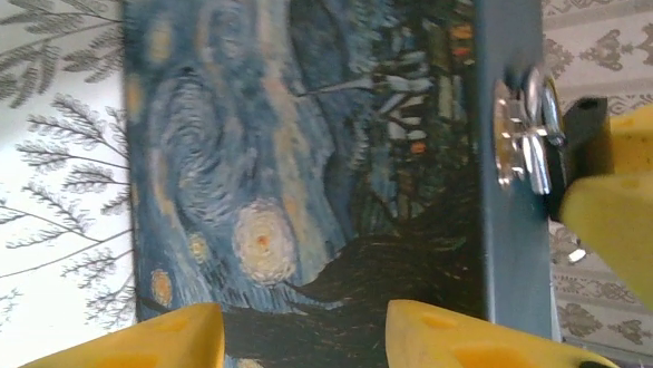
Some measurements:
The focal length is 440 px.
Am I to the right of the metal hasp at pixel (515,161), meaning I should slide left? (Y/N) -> N
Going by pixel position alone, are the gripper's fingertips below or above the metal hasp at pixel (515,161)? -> below
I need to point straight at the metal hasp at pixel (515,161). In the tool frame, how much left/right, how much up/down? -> 0.047 m right, then 0.029 m up
